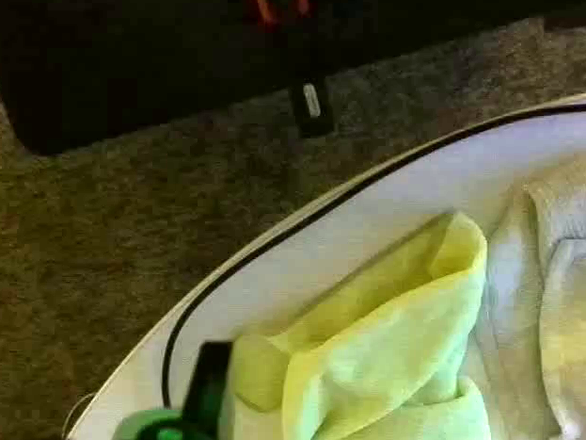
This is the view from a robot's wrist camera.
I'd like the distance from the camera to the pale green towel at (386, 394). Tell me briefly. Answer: Roughly 0.5 m from the viewpoint.
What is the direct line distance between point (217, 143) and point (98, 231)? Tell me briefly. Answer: Approximately 0.3 m.
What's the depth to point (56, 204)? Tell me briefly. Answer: About 1.4 m from the camera.
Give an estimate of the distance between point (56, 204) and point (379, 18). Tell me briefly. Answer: That's roughly 1.1 m.
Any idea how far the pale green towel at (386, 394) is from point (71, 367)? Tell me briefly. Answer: They're about 1.0 m apart.
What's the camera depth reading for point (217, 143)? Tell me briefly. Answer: 1.3 m from the camera.
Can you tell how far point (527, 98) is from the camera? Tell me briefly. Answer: 1.3 m or so.
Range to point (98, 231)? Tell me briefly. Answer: The camera is 1.4 m from point (98, 231).
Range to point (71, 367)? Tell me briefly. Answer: It's 1.4 m away.
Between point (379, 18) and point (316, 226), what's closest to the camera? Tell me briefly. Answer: That's point (379, 18).
